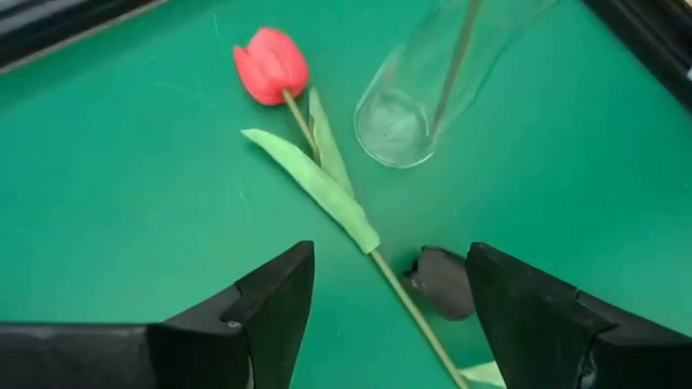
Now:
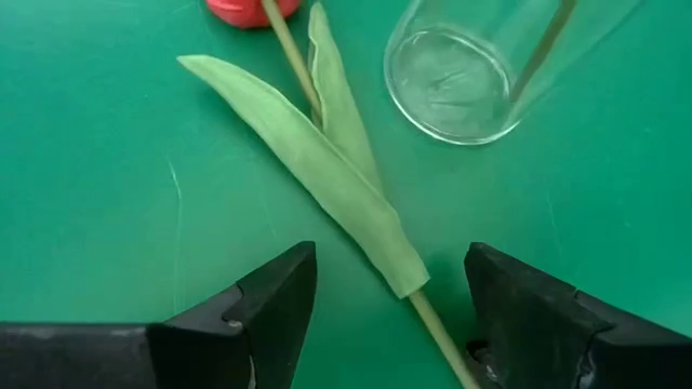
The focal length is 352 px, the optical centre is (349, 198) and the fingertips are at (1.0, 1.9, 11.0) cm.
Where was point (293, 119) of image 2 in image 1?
[303, 159]
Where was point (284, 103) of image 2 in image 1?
[297, 151]
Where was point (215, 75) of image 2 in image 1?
[262, 139]
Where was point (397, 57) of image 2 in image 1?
[361, 114]
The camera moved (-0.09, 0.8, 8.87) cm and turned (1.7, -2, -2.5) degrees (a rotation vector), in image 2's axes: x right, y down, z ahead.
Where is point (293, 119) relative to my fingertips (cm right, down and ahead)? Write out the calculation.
Match in image 1: (303, 159)
Lens distortion: small
Corrected for the turn = (303, 159) rotated by (-1.7, 2, 2.5) degrees = (317, 168)
Parallax in y = 168 - 119 = 49 px
Pixels from centre = 168 - 198 = -30 px
Depth = (focal length * move down - pixels from centre * move ahead) / parallax = (352 * 0.8 - (-30) * 8.87) / 49 = (281.6 - (-266.1)) / 49 = 547.7 / 49 = 11.2 cm
Right of the camera = (x - centre x) * depth / focal length = (293 - 349) * 11.2 / 352 = -1.8 cm
Down from the camera = (y - centre y) * depth / focal length = (119 - 198) * 11.2 / 352 = -2.5 cm
From the fingertips = (right, down, depth) - fingertips = (-1.8, -2.5, 11.2) - (1.0, 1.9, 11.0) = (-2.8, -4.4, 0.2) cm
Is that point where the fingertips would close? no
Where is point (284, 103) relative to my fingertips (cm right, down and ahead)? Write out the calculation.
Match in image 1: (297, 151)
Lens distortion: small
Corrected for the turn = (297, 151) rotated by (-1.7, 2, 2.5) degrees = (312, 160)
Parallax in y = 160 - 103 = 57 px
Pixels from centre = 160 - 198 = -38 px
Depth = (focal length * move down - pixels from centre * move ahead) / parallax = (352 * 0.8 - (-38) * 8.87) / 57 = (281.6 - (-337.06)) / 57 = 618.66 / 57 = 10.9 cm
Right of the camera = (x - centre x) * depth / focal length = (284 - 349) * 10.9 / 352 = -2.0 cm
Down from the camera = (y - centre y) * depth / focal length = (103 - 198) * 10.9 / 352 = -2.9 cm
From the fingertips = (right, down, depth) - fingertips = (-2.0, -2.9, 10.9) - (1.0, 1.9, 11.0) = (-3.0, -4.8, -0.1) cm
Is that point where the fingertips would close? no
